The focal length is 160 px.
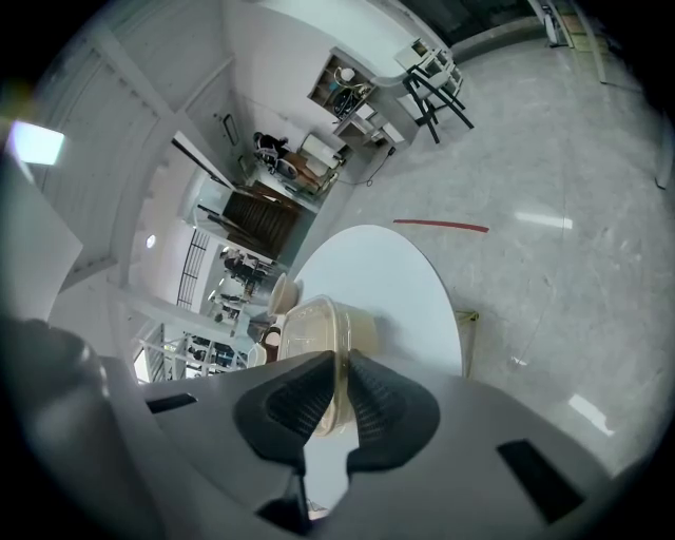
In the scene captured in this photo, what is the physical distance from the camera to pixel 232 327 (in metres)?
2.219

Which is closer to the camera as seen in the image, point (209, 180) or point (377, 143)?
point (377, 143)

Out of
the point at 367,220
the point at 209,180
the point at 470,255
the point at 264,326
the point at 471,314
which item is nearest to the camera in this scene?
the point at 471,314

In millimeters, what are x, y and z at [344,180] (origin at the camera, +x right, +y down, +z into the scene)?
(71, -1486, 2374)

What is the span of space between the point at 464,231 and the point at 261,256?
429.3cm

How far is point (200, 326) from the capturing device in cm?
194.9

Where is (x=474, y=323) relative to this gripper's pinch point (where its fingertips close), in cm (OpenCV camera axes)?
(62.5, 17.9, 48.7)

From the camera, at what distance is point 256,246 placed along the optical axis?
4230 millimetres

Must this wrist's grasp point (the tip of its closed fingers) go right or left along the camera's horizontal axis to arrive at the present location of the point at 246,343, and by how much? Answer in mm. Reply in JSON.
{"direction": "left", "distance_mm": 1278}

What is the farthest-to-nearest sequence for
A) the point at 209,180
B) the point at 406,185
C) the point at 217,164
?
the point at 209,180 > the point at 217,164 > the point at 406,185

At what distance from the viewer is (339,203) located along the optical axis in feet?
8.113

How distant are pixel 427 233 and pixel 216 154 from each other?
15.726 feet

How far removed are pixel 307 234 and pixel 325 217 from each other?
0.395 m

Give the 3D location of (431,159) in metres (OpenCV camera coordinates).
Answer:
(0.862, -1.064, 1.198)

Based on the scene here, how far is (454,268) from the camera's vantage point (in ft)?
2.558

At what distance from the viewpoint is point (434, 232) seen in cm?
97.4

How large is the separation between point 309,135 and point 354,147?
0.991m

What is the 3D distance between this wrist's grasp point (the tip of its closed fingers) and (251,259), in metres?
5.130

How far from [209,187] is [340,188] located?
7.758m

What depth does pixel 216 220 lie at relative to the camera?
4.825m

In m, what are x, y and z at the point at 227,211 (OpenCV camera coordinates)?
(-5.321, -2.909, 6.390)

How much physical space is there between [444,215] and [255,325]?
2541mm

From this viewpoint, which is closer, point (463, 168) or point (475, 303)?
point (475, 303)

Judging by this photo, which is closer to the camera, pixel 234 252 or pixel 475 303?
pixel 475 303

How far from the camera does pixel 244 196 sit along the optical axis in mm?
6013

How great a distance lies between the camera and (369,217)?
1.735 m

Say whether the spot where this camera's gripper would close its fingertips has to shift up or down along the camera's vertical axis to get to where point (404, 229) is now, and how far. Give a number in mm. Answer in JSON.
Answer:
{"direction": "up", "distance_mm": 407}
